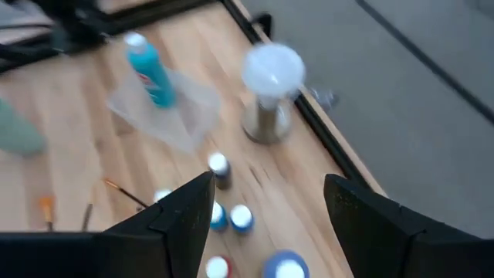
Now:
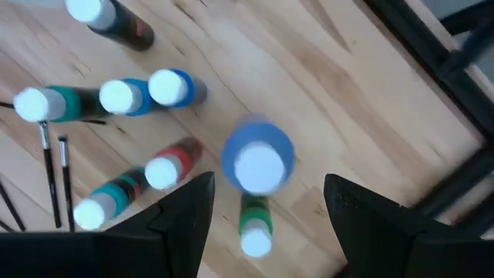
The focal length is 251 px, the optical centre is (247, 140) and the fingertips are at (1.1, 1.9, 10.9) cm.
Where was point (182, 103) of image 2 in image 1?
[245, 228]
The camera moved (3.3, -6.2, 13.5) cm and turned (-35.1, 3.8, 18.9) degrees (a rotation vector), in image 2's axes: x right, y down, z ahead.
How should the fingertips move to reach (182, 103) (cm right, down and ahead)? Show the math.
Match in image 1: (245, 228)
Lens distortion: small
Without the rotation = (245, 228) rotated by (35.1, -3.8, -18.9) degrees = (231, 71)
Shift in x = 231 - 182 = 49 px
Pixels from centre = 231 - 247 = -16 px
Depth = (focal length · move right - pixels from centre · move ahead) / shift = (251 · 3.3 - (-16) · 13.5) / 49 = (828.3 - (-216)) / 49 = 1044.3 / 49 = 21.3 cm
Right of the camera = (x - centre x) · depth / focal length = (182 - 247) · 21.3 / 251 = -5.5 cm
Down from the camera = (y - centre y) · depth / focal length = (103 - 140) · 21.3 / 251 = -3.1 cm
From the fingertips = (right, down, depth) - fingertips = (-5.5, -3.1, 21.3) - (1.1, 1.9, 10.9) = (-6.6, -5.0, 10.4) cm
Between the fingers? no
